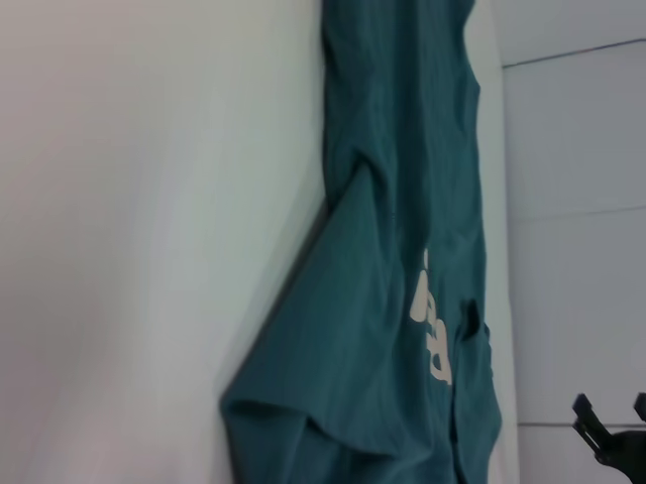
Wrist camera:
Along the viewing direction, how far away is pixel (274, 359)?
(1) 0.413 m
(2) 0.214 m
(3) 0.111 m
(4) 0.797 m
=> 2
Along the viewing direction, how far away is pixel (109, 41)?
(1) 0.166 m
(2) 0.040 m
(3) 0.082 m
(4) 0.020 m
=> 1
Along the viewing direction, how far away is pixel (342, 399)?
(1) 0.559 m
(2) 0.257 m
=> 2
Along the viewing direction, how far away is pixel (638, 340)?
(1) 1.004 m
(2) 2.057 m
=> 1
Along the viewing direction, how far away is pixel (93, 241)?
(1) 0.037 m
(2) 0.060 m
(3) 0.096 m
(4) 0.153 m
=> 4
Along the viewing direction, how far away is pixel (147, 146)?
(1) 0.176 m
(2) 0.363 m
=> 1
